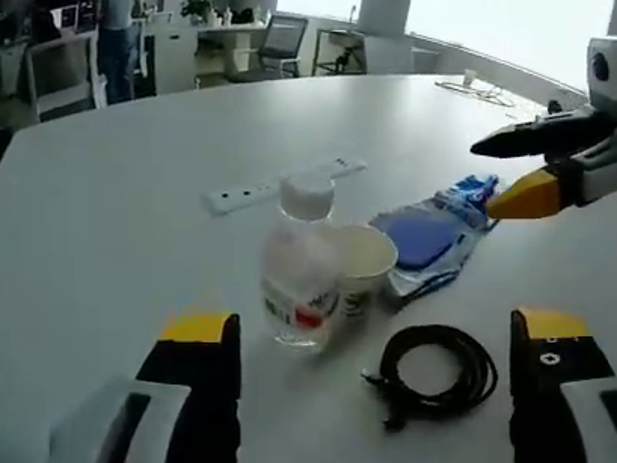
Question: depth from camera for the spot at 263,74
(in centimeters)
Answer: 245.6 cm

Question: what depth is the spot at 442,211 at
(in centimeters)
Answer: 44.8 cm

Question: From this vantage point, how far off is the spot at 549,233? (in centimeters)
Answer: 43.9 cm

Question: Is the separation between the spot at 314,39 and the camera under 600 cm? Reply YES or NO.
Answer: YES

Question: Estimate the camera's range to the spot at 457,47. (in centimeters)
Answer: 205.3 cm

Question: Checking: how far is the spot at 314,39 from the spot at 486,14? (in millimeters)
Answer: 1885 mm

